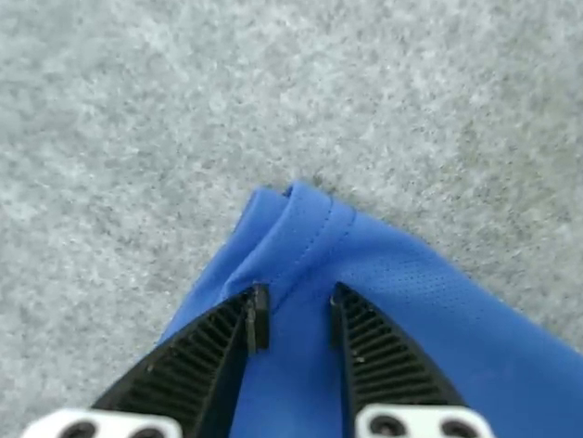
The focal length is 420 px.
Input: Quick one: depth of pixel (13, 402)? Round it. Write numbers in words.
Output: five inches
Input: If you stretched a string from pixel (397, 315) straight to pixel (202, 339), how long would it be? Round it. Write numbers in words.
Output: two inches
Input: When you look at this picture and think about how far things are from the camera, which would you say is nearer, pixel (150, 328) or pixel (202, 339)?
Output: pixel (202, 339)
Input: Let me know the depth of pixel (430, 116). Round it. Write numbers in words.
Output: five inches
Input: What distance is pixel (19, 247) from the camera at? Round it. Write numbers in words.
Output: five inches
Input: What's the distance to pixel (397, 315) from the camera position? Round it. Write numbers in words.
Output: five inches
